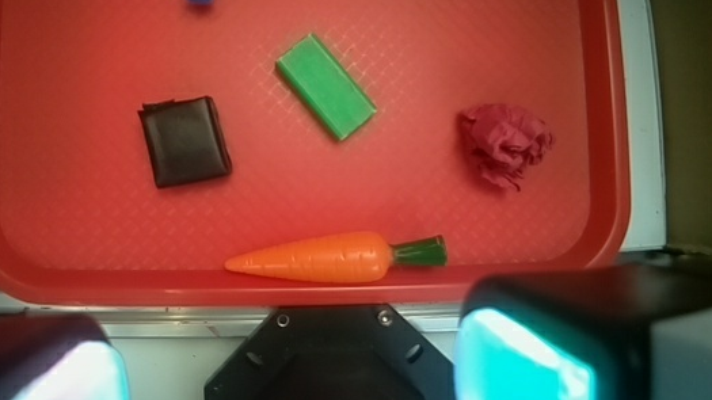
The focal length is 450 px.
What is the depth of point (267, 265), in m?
0.258
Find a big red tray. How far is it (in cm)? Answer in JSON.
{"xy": [7, 103], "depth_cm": 27.0}
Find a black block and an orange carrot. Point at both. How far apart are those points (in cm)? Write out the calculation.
Black block: pixel (186, 140), depth ≈ 25.8 cm
Orange carrot: pixel (331, 258), depth ≈ 25.5 cm
Difference in the image plane ≈ 10.7 cm
Depth difference = 25.8 - 25.5 = 0.3 cm
Straight-line distance = √(difference in the image plane² + depth difference²) = √(10.7² + 0.3²) = 10.7 cm
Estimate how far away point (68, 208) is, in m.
0.269
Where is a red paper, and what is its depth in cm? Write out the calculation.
Position in the image: (505, 143)
Edge pixels: (463, 111), (531, 166)
Apparent span = √((531 - 463)² + (166 - 111)²) = 87 px
Real span ≈ 4.9 cm
Depth = focal length · real span / apparent span = 450 · 4.9 / 87 = 25.3 cm
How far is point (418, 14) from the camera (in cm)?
27.6
